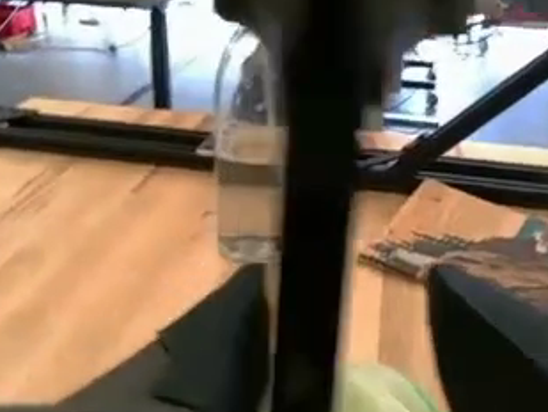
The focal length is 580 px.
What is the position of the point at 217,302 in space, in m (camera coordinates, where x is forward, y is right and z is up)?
(0.087, -0.008, -0.015)

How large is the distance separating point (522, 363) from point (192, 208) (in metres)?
0.521

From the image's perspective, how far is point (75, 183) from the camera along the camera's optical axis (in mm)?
621

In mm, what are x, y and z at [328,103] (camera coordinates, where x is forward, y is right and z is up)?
(95, 9, 17)

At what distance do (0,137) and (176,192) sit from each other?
25.5 centimetres

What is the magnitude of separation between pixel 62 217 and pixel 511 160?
1.702 feet

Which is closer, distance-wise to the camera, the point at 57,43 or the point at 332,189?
the point at 332,189

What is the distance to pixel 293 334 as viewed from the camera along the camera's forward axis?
9.6cm

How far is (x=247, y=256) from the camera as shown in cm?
50.0

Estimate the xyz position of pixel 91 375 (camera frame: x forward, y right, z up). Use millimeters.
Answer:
(376, -117, -109)

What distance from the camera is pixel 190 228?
54.6 centimetres

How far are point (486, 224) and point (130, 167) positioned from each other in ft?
1.283

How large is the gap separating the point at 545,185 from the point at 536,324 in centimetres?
58.3

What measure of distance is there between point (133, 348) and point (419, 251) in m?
0.252

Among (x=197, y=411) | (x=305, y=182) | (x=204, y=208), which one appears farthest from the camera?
(x=204, y=208)

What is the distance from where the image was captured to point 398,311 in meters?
0.437

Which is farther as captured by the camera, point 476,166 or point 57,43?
point 57,43

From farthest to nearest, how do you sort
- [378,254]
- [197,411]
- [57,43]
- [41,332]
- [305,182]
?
[57,43] → [378,254] → [41,332] → [305,182] → [197,411]

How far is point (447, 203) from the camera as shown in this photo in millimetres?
570

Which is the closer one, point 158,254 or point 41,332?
point 41,332

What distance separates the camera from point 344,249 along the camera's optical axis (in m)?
0.096

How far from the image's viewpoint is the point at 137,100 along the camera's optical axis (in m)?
3.430

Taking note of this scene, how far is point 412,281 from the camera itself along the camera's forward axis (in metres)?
0.473
